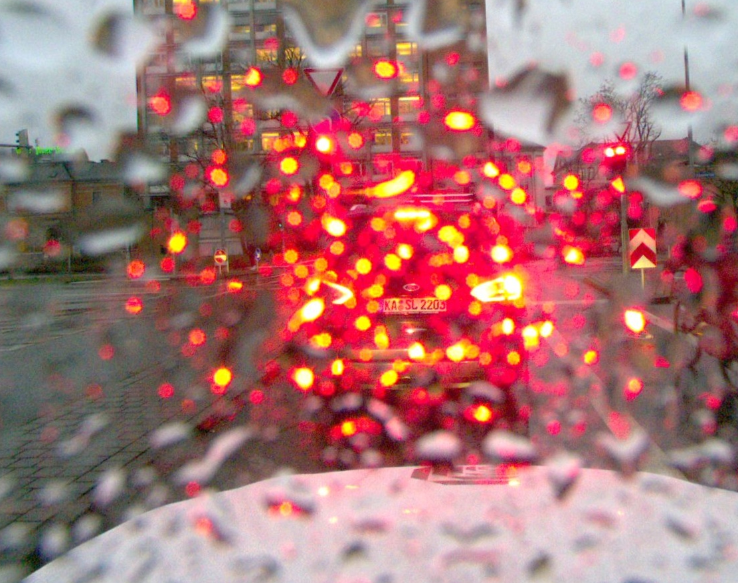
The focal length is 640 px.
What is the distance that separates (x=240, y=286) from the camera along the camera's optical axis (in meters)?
30.3

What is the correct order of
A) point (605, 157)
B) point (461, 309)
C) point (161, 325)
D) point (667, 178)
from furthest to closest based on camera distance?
point (161, 325), point (667, 178), point (605, 157), point (461, 309)

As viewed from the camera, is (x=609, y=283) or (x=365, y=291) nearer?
(x=365, y=291)

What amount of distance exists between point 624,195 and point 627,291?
1.84 meters

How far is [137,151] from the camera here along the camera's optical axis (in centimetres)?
8125

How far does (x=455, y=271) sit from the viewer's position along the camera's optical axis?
486cm

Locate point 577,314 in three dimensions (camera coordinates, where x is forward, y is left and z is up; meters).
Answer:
(12.25, -4.11, -0.45)

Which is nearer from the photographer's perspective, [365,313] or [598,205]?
[365,313]

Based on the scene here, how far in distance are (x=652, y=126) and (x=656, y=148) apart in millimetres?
3202

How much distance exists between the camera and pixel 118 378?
6702mm

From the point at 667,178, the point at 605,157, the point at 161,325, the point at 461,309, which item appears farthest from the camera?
the point at 161,325

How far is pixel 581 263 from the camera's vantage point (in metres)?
12.2

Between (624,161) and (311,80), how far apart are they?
6.33 meters

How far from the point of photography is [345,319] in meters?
4.91

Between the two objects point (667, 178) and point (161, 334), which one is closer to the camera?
point (667, 178)

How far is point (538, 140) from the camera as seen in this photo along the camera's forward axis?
15198mm

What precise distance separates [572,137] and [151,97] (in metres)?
75.4

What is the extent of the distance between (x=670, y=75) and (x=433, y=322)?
12.2 meters

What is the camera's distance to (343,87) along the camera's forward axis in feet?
41.2

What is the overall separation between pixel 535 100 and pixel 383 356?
11.9 m

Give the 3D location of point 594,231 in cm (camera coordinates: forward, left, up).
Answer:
(1209, -445, 114)

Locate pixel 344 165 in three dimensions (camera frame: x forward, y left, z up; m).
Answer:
(12.96, 0.43, 2.51)

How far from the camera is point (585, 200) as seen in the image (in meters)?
12.1
